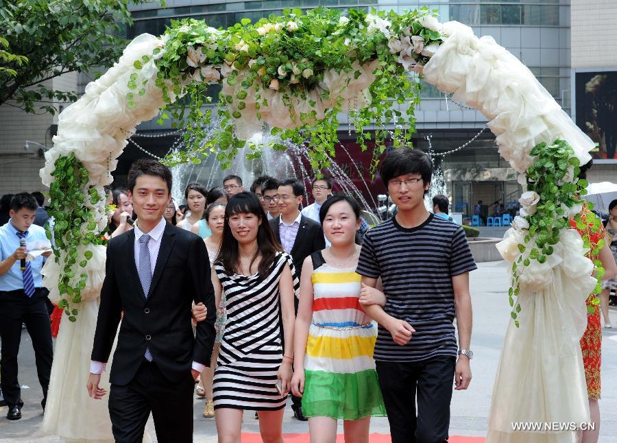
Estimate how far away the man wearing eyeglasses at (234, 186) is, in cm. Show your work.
Edge pixels: (228, 175), (236, 193)
Real size ~ 22.2 cm
Apparent size = sqrt((236 - 228)**2 + (193 - 175)**2) = 20 px
Focal length ~ 760 px
Depth = focal length * real size / apparent size = 760 * 22.2 / 20 = 843.6 cm
